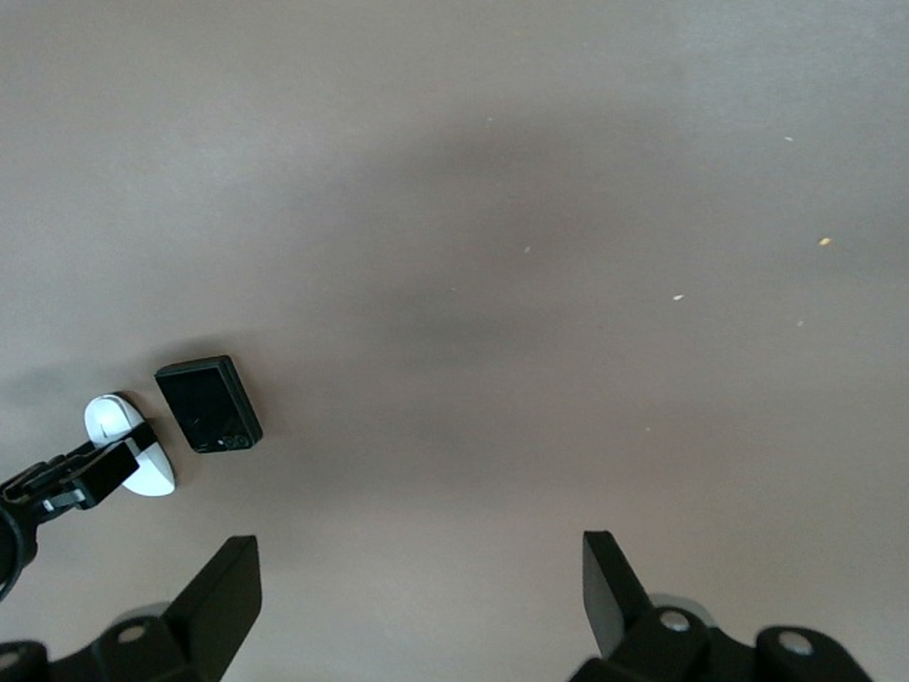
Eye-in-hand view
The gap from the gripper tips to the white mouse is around 0.447 metres.
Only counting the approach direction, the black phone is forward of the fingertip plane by 0.296 metres.
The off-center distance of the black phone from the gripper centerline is 0.199 metres to the left.
